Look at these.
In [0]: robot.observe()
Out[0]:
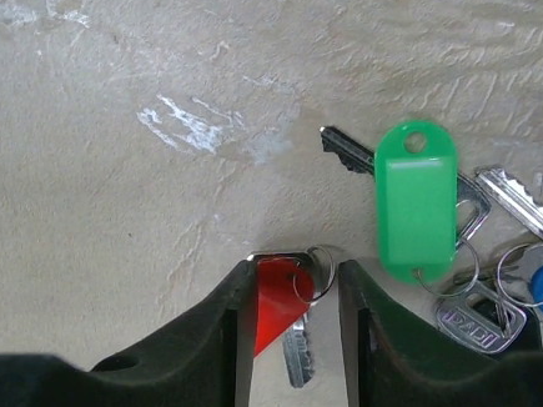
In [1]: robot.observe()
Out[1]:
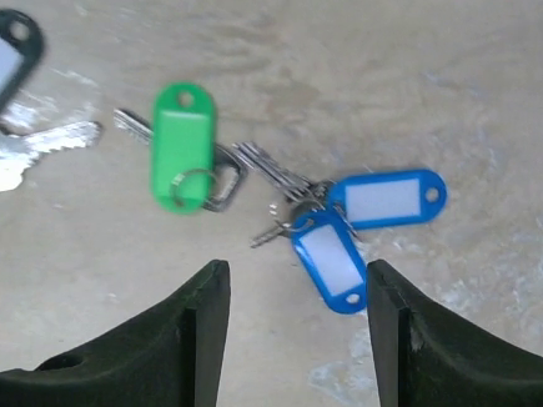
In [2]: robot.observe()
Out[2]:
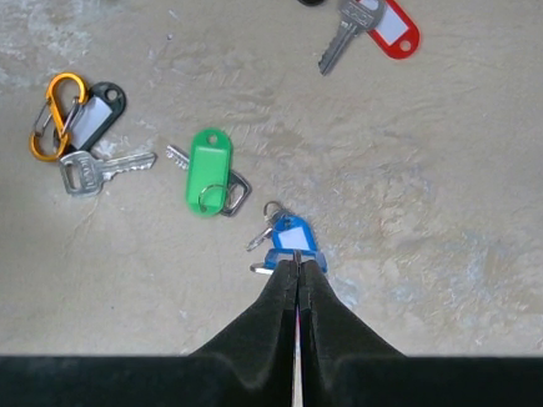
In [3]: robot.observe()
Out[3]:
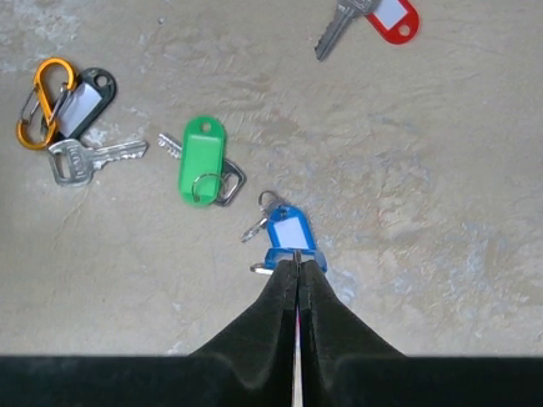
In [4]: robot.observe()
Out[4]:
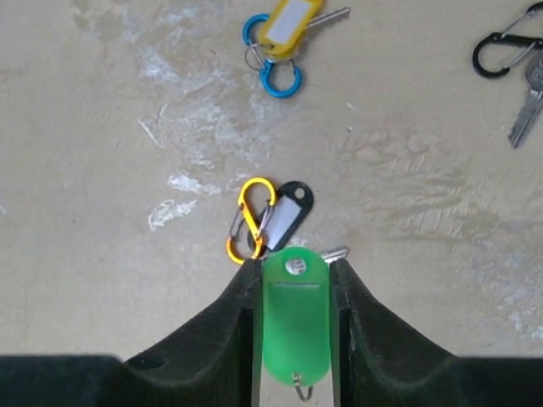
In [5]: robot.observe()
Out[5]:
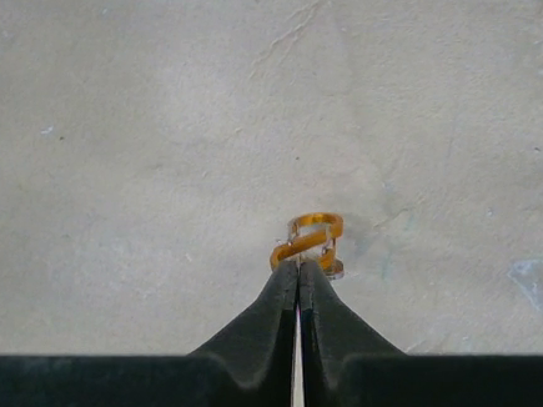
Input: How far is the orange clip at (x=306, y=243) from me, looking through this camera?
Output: Close to 19.0 centimetres.
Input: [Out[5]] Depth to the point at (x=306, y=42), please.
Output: The depth is 20.7 centimetres.
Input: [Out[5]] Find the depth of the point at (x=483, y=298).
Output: About 21.0 centimetres.
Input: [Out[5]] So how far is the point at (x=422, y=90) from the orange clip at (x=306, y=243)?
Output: They're about 8.1 centimetres apart.
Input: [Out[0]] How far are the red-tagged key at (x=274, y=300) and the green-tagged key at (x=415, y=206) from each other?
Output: Roughly 5.0 centimetres in a straight line.
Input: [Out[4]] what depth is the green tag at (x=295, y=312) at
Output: Roughly 15.0 centimetres from the viewpoint.
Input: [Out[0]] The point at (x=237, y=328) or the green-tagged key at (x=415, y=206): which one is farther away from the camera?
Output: The green-tagged key at (x=415, y=206) is farther.
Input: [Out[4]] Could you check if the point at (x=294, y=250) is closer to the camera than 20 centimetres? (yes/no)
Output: yes
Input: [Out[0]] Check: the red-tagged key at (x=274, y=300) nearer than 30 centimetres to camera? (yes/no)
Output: yes
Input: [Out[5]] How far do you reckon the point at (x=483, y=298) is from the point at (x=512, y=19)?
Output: Best guess: 11.8 centimetres.
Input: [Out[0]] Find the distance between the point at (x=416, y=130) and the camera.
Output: I'd estimate 13.0 centimetres.
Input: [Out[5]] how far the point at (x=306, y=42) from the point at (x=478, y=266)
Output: The distance is about 12.2 centimetres.
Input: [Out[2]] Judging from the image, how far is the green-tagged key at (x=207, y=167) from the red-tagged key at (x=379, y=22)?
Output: Estimated: 12.5 centimetres.
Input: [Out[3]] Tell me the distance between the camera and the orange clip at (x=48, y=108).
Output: Approximately 26.9 centimetres.
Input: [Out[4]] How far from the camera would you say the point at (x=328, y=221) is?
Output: Around 27.6 centimetres.
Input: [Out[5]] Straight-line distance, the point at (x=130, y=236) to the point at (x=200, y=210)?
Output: ~3.6 centimetres
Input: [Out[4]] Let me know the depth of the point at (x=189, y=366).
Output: About 7.2 centimetres from the camera.
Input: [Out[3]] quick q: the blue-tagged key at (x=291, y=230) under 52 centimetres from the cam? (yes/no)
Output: yes
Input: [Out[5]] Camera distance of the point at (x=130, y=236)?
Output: It's about 23.1 centimetres away.
